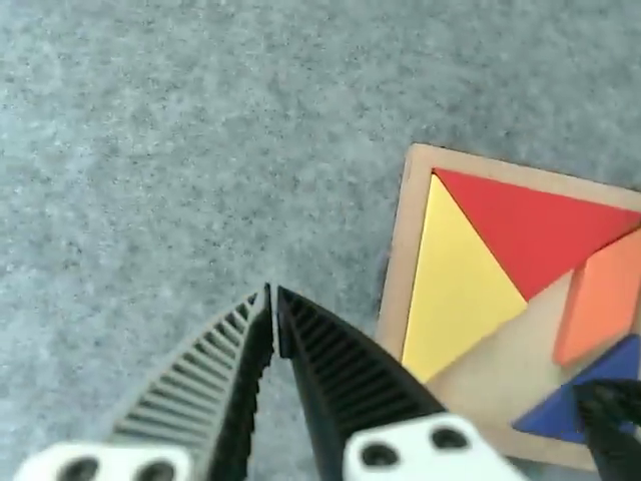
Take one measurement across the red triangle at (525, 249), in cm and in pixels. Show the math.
True size: about 4.3 cm
Edges: (517, 287), (538, 192)
Size in pixels = sqrt((538 - 517)^2 + (287 - 192)^2) = 97 px
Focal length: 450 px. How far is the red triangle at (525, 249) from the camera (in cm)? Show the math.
Depth = focal length * true size / size in pixels = 450 * 4.3 / 97 = 19.9 cm
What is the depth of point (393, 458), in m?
0.072
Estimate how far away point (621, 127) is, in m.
0.216
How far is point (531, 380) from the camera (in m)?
0.192
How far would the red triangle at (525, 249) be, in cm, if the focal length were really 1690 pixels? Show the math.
Depth = focal length * true size / size in pixels = 1690 * 4.3 / 97 = 74.9 cm
